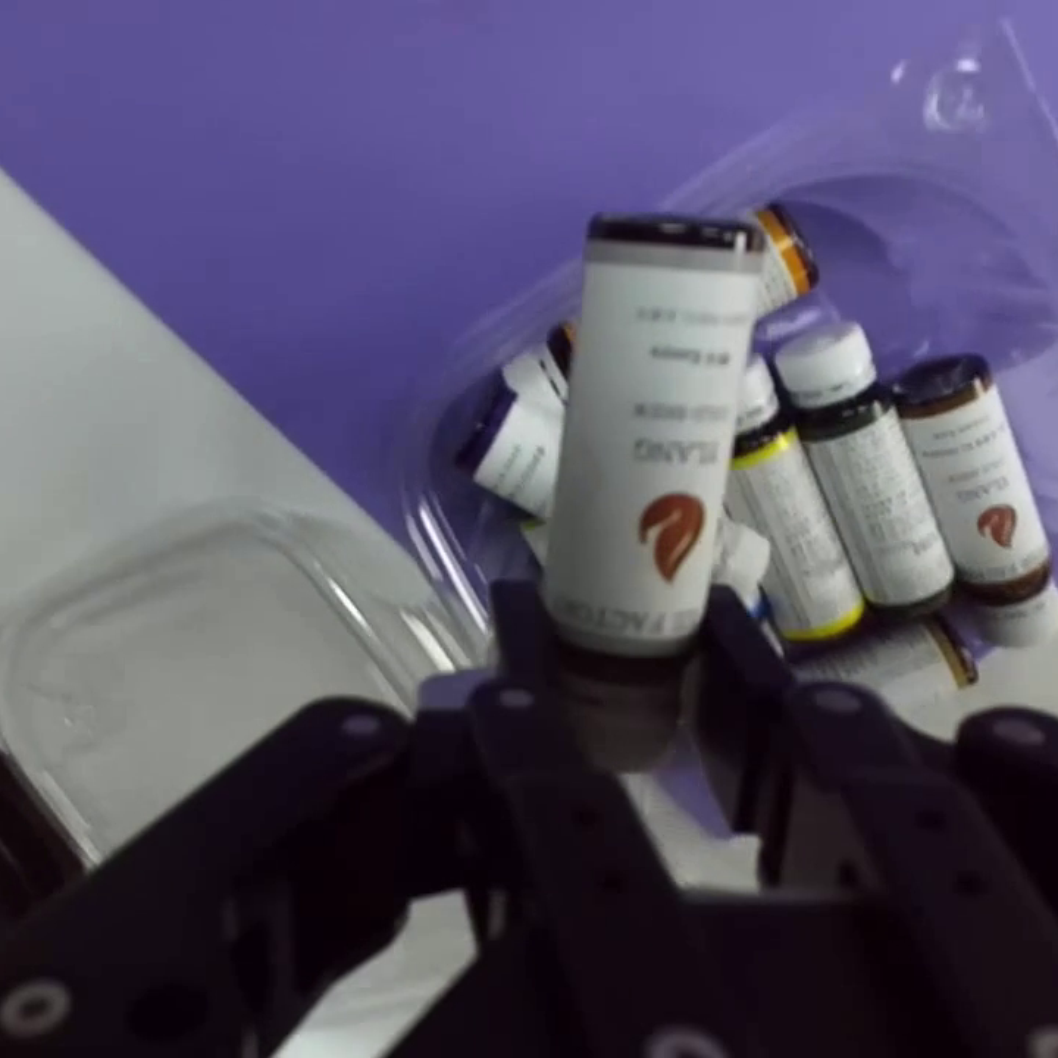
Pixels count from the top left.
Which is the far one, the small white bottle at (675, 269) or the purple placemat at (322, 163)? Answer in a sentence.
Of the two, the small white bottle at (675, 269) and the purple placemat at (322, 163), the farther is the purple placemat.
